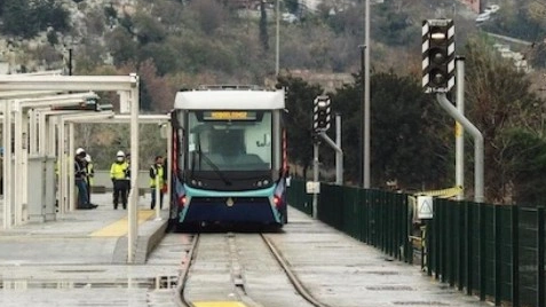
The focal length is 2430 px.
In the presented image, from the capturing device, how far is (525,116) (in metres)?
71.4

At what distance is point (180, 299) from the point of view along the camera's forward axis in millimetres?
29773

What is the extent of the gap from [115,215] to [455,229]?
1333 inches

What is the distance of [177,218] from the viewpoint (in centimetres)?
5346

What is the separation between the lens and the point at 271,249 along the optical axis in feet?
147

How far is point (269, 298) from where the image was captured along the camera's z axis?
3048 centimetres

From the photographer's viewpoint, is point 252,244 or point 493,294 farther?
point 252,244

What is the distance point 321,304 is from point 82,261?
33.3 ft

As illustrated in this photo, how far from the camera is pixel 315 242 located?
49.1 metres

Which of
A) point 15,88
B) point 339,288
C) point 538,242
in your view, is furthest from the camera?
point 15,88

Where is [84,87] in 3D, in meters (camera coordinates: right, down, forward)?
(-3.25, -1.13, 41.65)

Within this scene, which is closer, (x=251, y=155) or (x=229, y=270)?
(x=229, y=270)

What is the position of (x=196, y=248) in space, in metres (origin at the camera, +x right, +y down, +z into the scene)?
(-1.43, 1.76, 45.35)

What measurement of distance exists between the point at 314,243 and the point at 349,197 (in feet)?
18.3

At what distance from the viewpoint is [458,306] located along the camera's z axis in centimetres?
2959

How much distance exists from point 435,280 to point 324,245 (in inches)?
481

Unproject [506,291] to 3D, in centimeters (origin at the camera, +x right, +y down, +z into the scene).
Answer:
(283, 167, 2951)

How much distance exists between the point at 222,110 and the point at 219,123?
29 centimetres

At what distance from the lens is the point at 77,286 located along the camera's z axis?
32571mm

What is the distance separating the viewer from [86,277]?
114 feet

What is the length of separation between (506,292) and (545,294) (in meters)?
2.01

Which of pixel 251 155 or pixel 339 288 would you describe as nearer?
pixel 339 288

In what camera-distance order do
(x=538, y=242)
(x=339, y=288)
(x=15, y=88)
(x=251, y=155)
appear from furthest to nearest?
(x=251, y=155)
(x=15, y=88)
(x=339, y=288)
(x=538, y=242)
